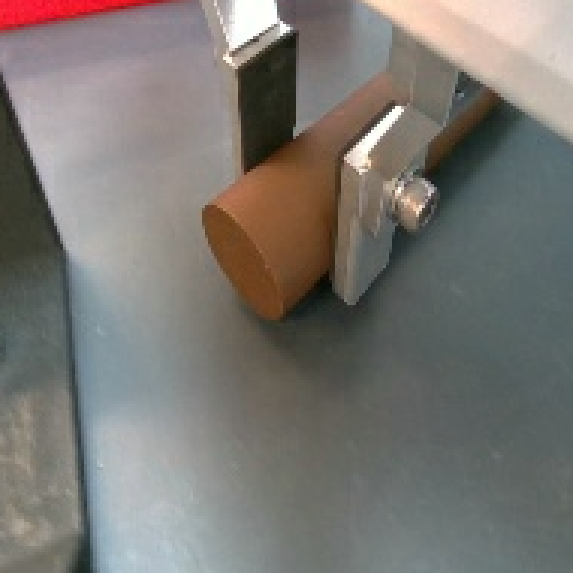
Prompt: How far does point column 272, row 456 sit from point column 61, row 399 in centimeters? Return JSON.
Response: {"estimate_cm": 5.6}

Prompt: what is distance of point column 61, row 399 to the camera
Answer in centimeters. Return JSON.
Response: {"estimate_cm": 12.2}

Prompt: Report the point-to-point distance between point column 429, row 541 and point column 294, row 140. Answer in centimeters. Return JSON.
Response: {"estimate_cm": 9.5}

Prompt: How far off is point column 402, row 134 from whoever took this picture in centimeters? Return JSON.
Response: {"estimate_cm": 11.8}

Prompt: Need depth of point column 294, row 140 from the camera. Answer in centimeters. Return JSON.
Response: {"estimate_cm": 14.9}

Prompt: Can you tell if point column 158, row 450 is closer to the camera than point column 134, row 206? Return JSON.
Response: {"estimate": true}

